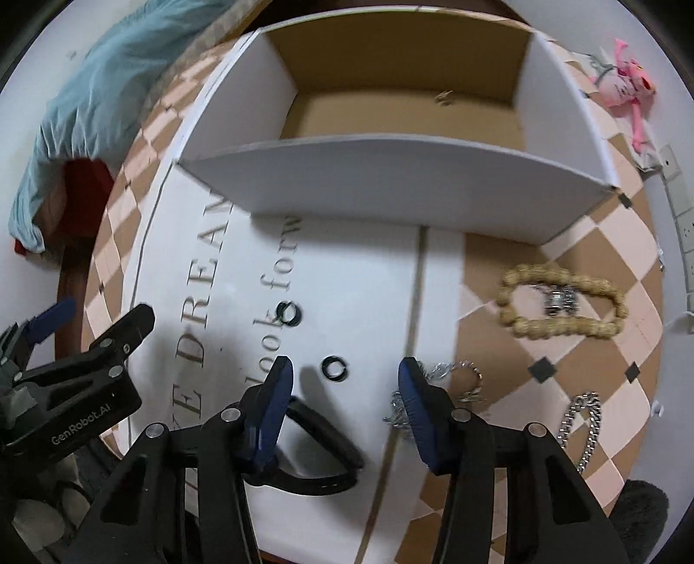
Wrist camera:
From the viewpoint of this photo, the spot at pixel (535,230) is 4.0 inches away.
In camera coordinates, the spot at pixel (330,524) has a depth of 4.7 inches.
In this image, the depth of the spot at pixel (486,130) is roughly 5.2 inches.
